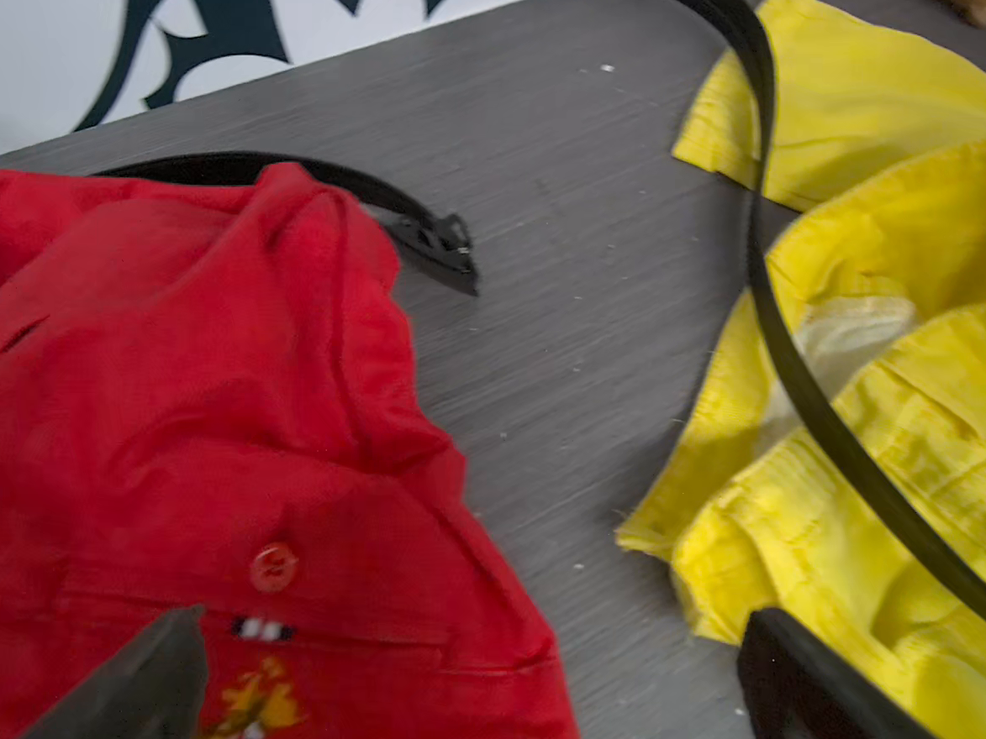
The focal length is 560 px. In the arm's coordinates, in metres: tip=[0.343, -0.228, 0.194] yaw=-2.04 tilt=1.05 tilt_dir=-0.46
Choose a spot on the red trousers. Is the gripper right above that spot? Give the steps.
Red trousers: at (95, 411)
Where the gripper would land: (468, 682)
Offset right in the picture ≈ -0.111 m
Offset up in the picture ≈ 0.064 m
Picture right, in the arm's axes = (cos(yaw), sin(yaw)) = (cos(-2.04), sin(-2.04)) = (-0.452, -0.892)
Picture up, in the arm's axes = (-sin(yaw), cos(yaw)) = (0.892, -0.452)
Move = offset right × picture right + offset up × picture up = -0.111 × (-0.452, -0.892) + 0.064 × (0.892, -0.452) = (0.107, 0.070) m
Target = tip + move = (0.343, -0.228) + (0.107, 0.070) = (0.450, -0.158) m
Distance to move = √(0.107² + 0.070²) = 0.128 m
Lined up (within 0.02 m)? 0.128 ≥ 0.02, so no
